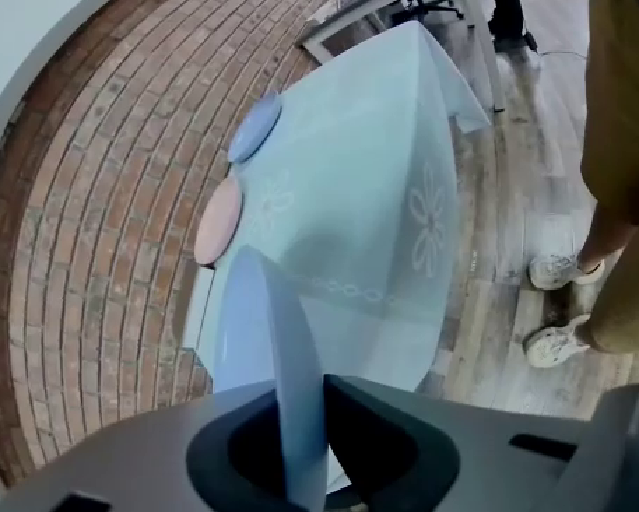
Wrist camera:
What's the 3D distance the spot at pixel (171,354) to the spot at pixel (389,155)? It's about 32.8 inches.
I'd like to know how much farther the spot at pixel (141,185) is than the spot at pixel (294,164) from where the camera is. I'd say 4.4 inches.
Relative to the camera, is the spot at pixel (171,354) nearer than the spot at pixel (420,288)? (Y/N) N
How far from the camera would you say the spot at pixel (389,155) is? Roughly 10.3 inches from the viewpoint.
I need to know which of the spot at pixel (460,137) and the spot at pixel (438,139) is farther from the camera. The farther one is the spot at pixel (460,137).
